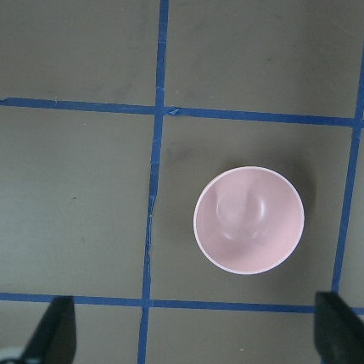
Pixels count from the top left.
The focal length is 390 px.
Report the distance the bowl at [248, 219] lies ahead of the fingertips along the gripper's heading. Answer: 12.3 in.
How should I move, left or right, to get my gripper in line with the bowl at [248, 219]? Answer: Right.
